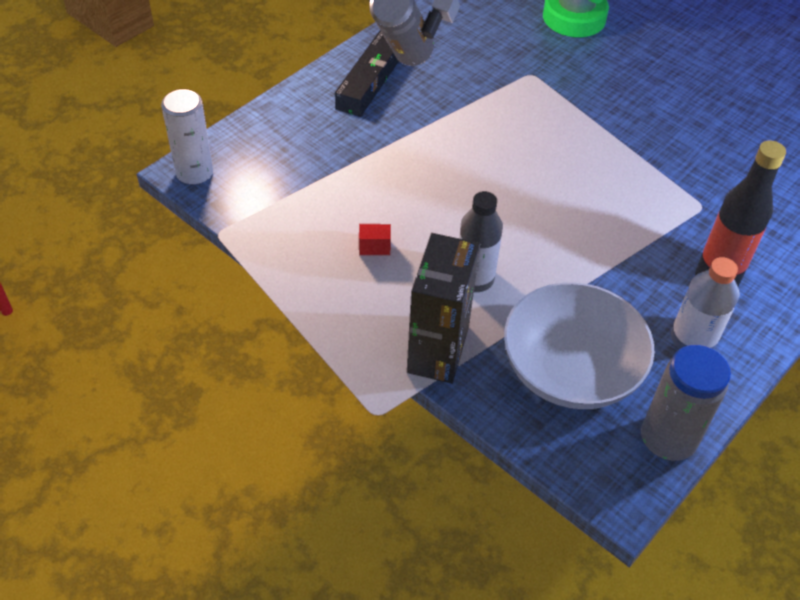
[INFO] farther item, the bottle @ (744, 213) vs the spot at pixel (670, 591): The spot at pixel (670, 591).
[INFO] the box @ (441, 307) distance from the bottle @ (744, 213): 0.40 meters.
[INFO] Euclidean distance the can @ (402, 29) to the spot at pixel (670, 591): 1.33 meters.
[INFO] depth of the can @ (402, 29): 1.17 meters.
[INFO] depth diff the spot at pixel (294, 264) - the box @ (441, 307): 0.22 meters.
[INFO] distance to the spot at pixel (50, 341) minus distance to the spot at pixel (488, 294): 1.02 meters.
[INFO] nearer item, the spot at pixel (19, 132) vs the spot at pixel (438, 286): The spot at pixel (438, 286).
[INFO] the spot at pixel (199, 434) range from camera: 2.17 meters.
